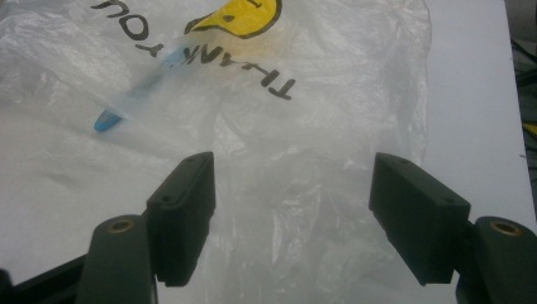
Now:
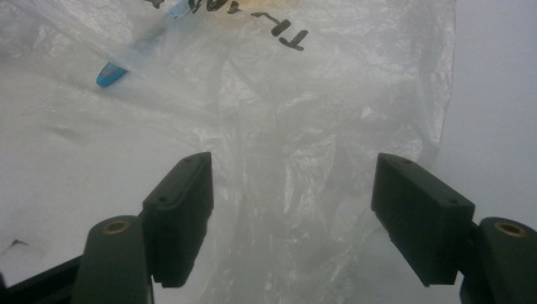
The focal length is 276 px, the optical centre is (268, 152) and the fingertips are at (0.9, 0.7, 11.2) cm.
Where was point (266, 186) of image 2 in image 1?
[255, 239]
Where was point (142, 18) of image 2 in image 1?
[140, 67]
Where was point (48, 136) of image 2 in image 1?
[44, 182]
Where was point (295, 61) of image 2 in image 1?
[283, 110]
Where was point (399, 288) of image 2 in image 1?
out of view
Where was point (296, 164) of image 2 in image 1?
[284, 214]
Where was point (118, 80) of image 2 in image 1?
[115, 125]
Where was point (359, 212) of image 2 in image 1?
[343, 261]
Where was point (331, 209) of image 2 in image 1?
[317, 258]
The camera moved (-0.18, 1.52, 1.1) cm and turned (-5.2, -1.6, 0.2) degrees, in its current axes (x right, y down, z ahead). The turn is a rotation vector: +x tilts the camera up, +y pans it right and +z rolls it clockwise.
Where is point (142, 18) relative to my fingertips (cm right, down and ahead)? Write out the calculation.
Match in image 1: (140, 67)
Lens distortion: small
Corrected for the turn = (140, 67) rotated by (5.2, 1.6, -0.2) degrees = (145, 40)
Shift in y = 40 - 18 = 22 px
Pixels from centre = 40 - 152 = -112 px
Depth = (focal length * move down - pixels from centre * move ahead) / shift = (276 * 1.52 - (-112) * 1.1) / 22 = (419.52 - (-123.2)) / 22 = 542.72 / 22 = 24.7 cm
Right of the camera = (x - centre x) * depth / focal length = (142 - 268) * 24.7 / 276 = -11.3 cm
Down from the camera = (y - centre y) * depth / focal length = (18 - 152) * 24.7 / 276 = -12.0 cm
Offset = (right, down, depth) - fingertips = (-11.3, -12.0, 24.7) - (0.9, 0.7, 11.2) = (-12.2, -12.7, 13.5) cm
Between the fingers? no
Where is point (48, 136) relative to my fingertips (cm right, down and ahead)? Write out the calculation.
Match in image 1: (44, 182)
Lens distortion: small
Corrected for the turn = (44, 182) rotated by (5.2, 1.6, -0.2) degrees = (58, 157)
Shift in y = 157 - 136 = 21 px
Pixels from centre = 157 - 152 = 5 px
Depth = (focal length * move down - pixels from centre * move ahead) / shift = (276 * 1.52 - 5 * 1.1) / 21 = (419.52 - 5.5) / 21 = 414.02 / 21 = 19.7 cm
Right of the camera = (x - centre x) * depth / focal length = (48 - 268) * 19.7 / 276 = -15.7 cm
Down from the camera = (y - centre y) * depth / focal length = (136 - 152) * 19.7 / 276 = -1.1 cm
Offset = (right, down, depth) - fingertips = (-15.7, -1.1, 19.7) - (0.9, 0.7, 11.2) = (-16.6, -1.8, 8.5) cm
Between the fingers? no
